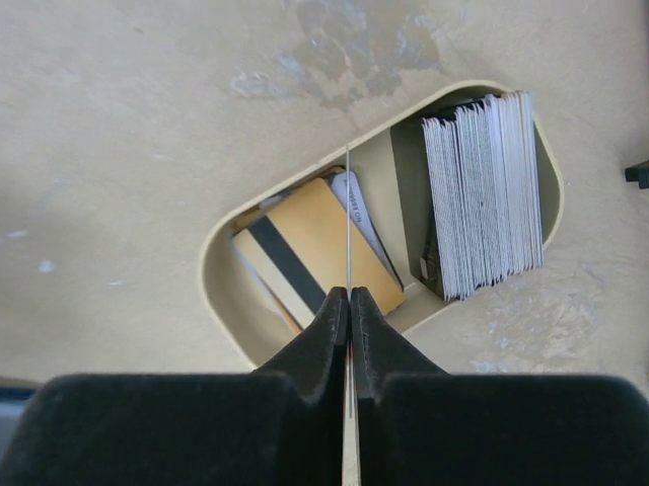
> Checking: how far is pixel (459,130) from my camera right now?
Maybe 194mm.
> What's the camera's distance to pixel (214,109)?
Maybe 241mm.
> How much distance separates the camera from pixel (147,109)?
238mm, roughly.
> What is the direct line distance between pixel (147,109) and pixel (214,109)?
Roughly 34mm in a straight line.
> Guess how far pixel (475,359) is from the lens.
That's 286mm.
